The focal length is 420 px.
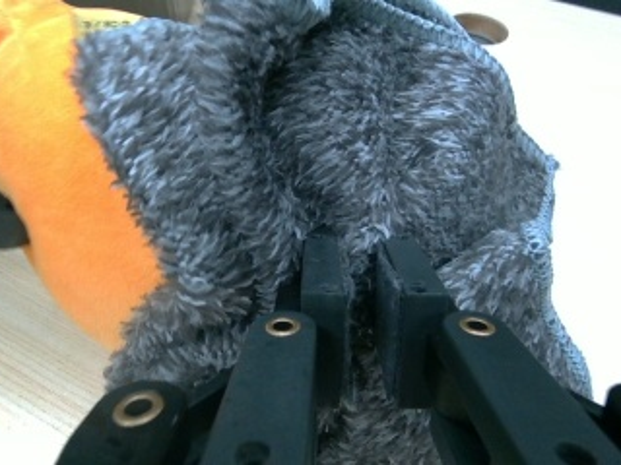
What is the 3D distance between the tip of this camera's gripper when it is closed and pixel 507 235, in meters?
0.04

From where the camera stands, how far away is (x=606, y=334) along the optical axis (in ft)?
0.62

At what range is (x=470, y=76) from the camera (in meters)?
0.12

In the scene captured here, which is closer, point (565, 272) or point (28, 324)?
point (28, 324)

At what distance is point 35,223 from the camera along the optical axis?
5.14 inches

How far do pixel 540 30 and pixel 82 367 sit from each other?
40.4 cm

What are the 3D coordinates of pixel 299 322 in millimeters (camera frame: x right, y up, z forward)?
(-2, -15, 71)

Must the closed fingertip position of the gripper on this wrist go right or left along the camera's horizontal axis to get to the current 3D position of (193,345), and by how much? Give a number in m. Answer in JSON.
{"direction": "left", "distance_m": 0.037}

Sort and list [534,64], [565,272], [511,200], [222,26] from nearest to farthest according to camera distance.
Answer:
[222,26], [511,200], [565,272], [534,64]

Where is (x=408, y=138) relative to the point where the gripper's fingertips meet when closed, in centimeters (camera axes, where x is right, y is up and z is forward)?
(1.5, 3.2, 0.1)

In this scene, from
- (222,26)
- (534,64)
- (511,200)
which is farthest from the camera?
(534,64)

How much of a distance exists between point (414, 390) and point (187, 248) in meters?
0.05

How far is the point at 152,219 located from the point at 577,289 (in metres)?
0.20

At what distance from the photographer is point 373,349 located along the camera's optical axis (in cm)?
9.4

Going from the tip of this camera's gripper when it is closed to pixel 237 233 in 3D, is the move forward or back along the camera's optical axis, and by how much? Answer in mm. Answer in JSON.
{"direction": "back", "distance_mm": 20}

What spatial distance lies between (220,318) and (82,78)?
0.06 meters

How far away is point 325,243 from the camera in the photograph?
0.10 meters

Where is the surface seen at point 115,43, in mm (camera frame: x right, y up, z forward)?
(-42, 40, 90)

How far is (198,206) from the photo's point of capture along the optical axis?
8.9 cm

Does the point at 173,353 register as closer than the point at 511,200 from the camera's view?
Yes

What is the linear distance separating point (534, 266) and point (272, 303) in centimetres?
6.5

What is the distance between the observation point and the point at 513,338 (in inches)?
2.62

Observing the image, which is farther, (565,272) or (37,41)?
(565,272)

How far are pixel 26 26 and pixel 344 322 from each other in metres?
0.11

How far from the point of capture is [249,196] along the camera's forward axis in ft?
0.30

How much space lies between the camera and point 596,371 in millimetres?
179

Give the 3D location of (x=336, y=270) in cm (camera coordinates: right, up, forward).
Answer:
(0.5, -0.8, 8.4)
